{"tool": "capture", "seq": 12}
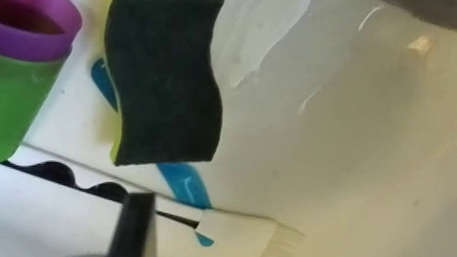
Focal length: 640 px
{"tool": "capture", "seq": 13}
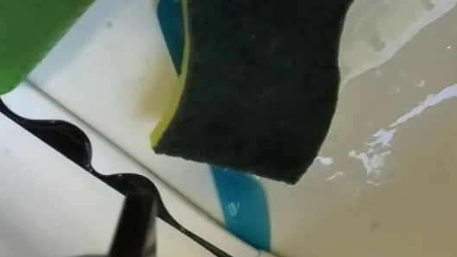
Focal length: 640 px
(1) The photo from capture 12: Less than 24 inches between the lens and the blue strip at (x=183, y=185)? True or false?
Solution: True.
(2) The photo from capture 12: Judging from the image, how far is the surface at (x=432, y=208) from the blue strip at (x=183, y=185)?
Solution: The surface at (x=432, y=208) and the blue strip at (x=183, y=185) sit about 7.9 inches from each other.
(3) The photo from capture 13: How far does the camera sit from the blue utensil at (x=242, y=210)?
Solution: The blue utensil at (x=242, y=210) has a depth from the camera of 12.6 inches.
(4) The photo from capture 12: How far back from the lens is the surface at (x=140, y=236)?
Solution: The distance from the camera to the surface at (x=140, y=236) is 5.2 inches.
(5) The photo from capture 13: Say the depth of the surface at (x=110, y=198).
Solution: Seen from the camera, the surface at (x=110, y=198) lies at a depth of 12.3 inches.
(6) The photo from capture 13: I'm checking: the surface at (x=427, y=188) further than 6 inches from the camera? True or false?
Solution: True.
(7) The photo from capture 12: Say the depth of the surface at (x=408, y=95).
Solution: The camera depth at the surface at (x=408, y=95) is 18.5 inches.
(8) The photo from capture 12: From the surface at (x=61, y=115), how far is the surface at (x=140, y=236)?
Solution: Straight-line distance, the surface at (x=61, y=115) to the surface at (x=140, y=236): 12.2 inches.
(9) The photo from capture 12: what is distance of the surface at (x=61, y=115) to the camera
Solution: Relative to the camera, the surface at (x=61, y=115) sits at a depth of 16.8 inches.
